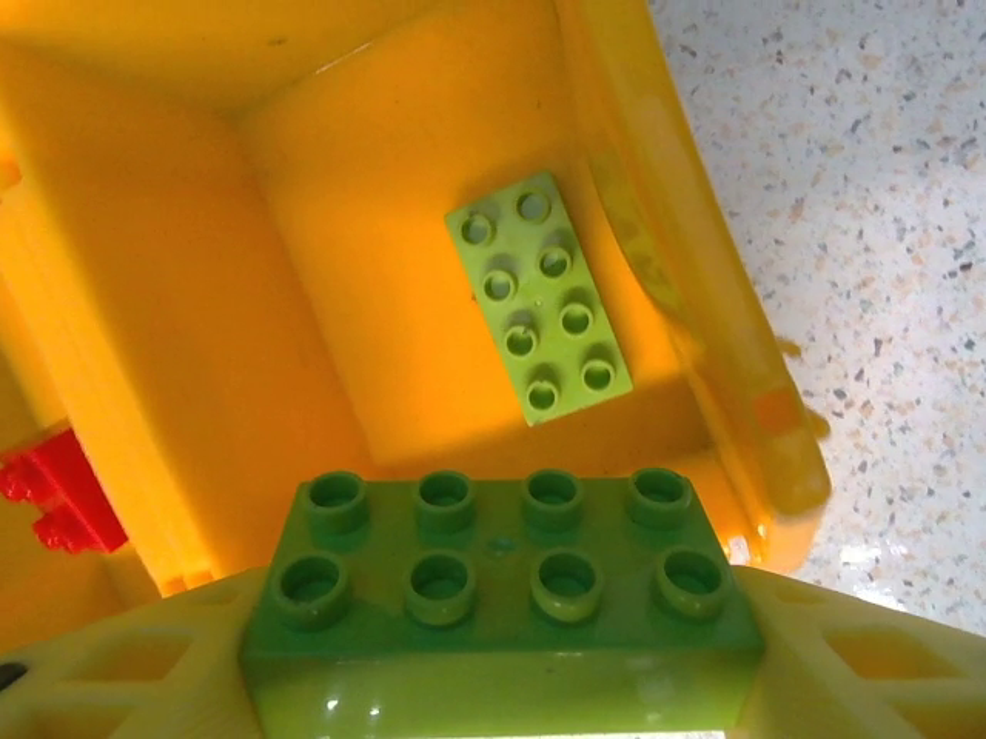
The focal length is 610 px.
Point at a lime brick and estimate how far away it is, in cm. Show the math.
Location: (515, 239)
Opposite edges: (497, 193), (581, 408)
Span in pixels = sqrt((581 - 497)**2 + (408 - 193)**2) = 231 px
True span ~ 6.3 cm
Distance = focal length * true span / span in pixels = 610 * 6.3 / 231 = 16.6 cm
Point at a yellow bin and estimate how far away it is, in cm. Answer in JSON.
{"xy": [238, 304], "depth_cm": 15.1}
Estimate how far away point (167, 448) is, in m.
0.12
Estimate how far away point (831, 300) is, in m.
0.16
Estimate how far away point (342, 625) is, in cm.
7.0
